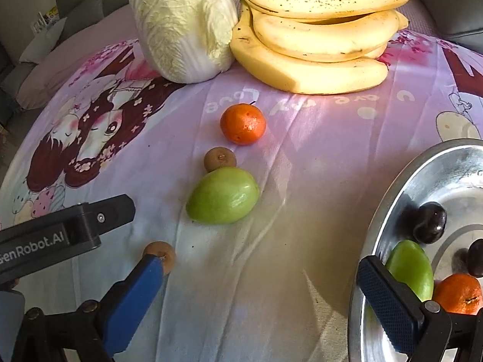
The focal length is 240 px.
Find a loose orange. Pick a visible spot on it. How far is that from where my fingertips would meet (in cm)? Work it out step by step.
Where the fingertips would meet: pixel (260, 252), depth ~ 12.9 cm
Loose orange: pixel (243, 123), depth ~ 18.1 cm
Forward = object depth - fingertip depth = 18.1 - 12.9 = 5.2 cm
Right of the fingertips ~ -1.3 cm
Down from the fingertips ~ -8.7 cm
Total distance = sqrt(forward**2 + right**2 + down**2) = sqrt(5.2**2 + (-1.3)**2 + (-8.7)**2) = 10.2 cm
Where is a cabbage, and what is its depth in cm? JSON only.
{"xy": [181, 13], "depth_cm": 15.7}
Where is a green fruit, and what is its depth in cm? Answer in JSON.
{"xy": [413, 269], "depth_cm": 10.7}
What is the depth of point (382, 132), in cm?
17.8
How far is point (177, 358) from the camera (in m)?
0.129
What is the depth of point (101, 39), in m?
0.590
